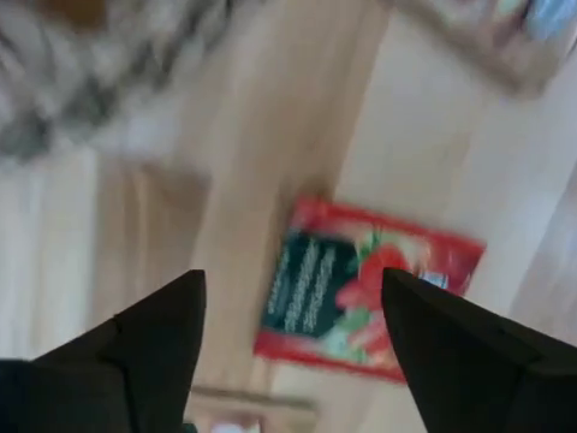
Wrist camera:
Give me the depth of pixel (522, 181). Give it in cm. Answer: 15.4 cm.
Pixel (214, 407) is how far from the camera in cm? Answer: 15.5 cm.
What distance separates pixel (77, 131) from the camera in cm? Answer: 12.4 cm.
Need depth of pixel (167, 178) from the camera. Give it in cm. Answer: 13.4 cm.
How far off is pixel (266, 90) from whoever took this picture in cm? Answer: 13.2 cm.
